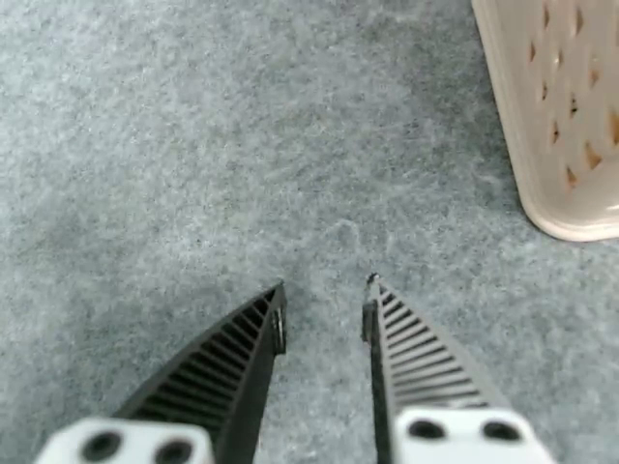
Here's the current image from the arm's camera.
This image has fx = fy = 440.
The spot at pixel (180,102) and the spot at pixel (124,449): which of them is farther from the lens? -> spot at pixel (180,102)
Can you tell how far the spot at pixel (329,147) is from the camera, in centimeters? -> 18.6
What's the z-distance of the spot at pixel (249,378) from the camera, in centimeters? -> 10.0
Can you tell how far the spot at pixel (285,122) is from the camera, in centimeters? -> 19.4
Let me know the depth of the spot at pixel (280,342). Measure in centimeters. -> 13.0
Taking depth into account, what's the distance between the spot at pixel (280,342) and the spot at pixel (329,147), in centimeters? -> 9.1
